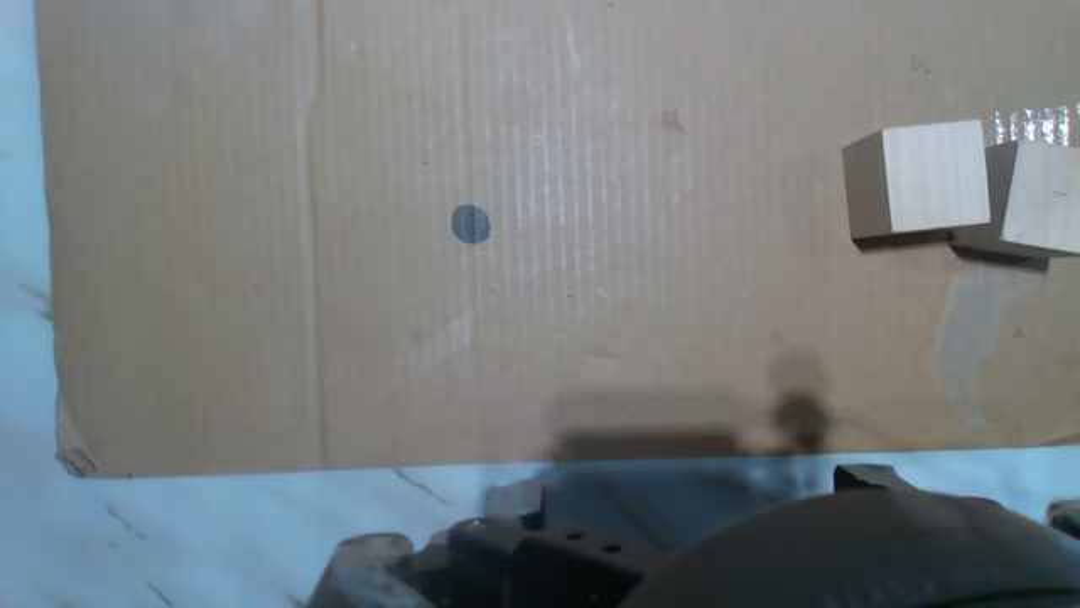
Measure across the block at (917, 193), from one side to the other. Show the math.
Physical size ≈ 5.2 cm
Edges: (911, 128), (921, 232)
Size in the image = √((921 - 911)² + (232 - 128)²) = 104 px
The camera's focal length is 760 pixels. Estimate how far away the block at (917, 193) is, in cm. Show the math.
Depth = focal length · physical size / size in the image = 760 · 5.2 / 104 = 38.0 cm
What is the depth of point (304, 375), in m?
0.411
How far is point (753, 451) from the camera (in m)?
0.424
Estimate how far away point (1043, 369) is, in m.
0.435
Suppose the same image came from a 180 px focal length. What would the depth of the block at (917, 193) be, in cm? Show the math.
Depth = focal length · physical size / size in the image = 180 · 5.2 / 104 = 9.0 cm
